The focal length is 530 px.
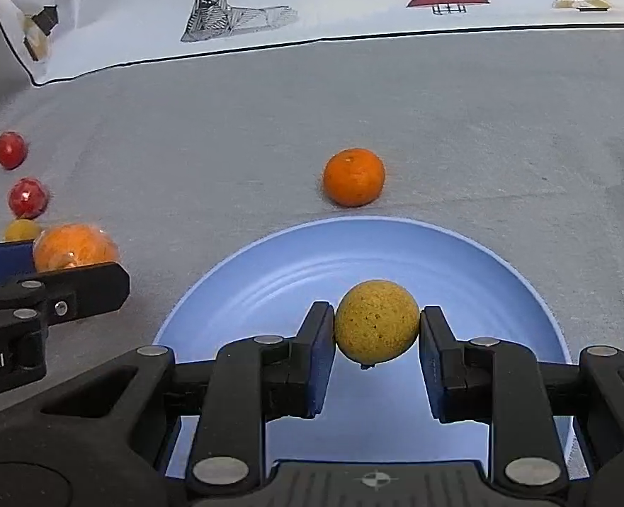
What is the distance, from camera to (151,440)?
0.079m

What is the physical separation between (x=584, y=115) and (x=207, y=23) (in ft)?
1.283

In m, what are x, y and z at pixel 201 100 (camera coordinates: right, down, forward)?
(-0.096, -0.127, 0.433)

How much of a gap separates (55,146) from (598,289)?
0.438 metres

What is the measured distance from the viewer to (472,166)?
1.083 feet

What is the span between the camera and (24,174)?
417 mm

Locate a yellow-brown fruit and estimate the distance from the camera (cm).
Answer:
(376, 322), 13.5 cm

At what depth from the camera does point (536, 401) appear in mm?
75

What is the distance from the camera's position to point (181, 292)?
1.020 feet

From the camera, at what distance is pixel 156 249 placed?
336mm

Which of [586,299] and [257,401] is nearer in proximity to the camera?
[257,401]

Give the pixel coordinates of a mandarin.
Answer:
(353, 177)

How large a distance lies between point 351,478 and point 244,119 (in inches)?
14.76

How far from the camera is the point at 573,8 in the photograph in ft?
1.400

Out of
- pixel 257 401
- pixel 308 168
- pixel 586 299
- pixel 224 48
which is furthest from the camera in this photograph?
pixel 224 48

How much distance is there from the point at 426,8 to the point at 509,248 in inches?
11.84

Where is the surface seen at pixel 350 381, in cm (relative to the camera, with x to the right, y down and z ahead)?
(1.8, 6.3, 25.5)

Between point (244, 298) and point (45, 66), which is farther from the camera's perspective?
point (45, 66)

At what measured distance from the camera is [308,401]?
0.327 feet
